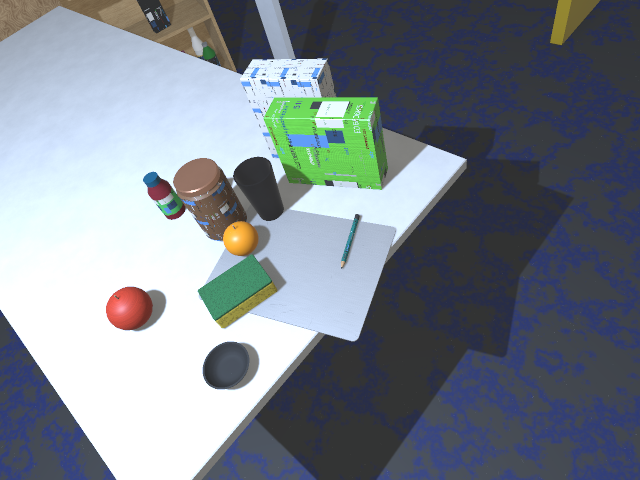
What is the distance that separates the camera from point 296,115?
774 mm

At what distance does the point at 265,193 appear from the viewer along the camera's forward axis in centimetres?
80.3

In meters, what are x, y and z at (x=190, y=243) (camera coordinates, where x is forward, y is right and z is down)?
(0.886, -0.256, 0.007)

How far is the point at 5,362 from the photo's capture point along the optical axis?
1.648 m

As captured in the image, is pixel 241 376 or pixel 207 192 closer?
pixel 241 376

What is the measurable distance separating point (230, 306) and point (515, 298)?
0.972 meters

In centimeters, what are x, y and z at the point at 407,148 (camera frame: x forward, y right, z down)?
(90.7, 17.7, -18.5)

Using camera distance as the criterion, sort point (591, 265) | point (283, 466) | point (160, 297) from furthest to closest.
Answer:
point (591, 265), point (283, 466), point (160, 297)

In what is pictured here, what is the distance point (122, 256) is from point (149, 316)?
19.2 cm

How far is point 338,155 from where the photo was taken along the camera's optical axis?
0.813m

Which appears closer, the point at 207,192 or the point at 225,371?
the point at 225,371

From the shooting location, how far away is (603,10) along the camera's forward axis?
207.5 centimetres

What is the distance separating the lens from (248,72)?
829 mm

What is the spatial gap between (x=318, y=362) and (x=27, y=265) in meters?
0.816

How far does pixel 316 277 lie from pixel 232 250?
16.0cm

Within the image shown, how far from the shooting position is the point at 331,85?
833 mm

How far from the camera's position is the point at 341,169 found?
0.842 meters
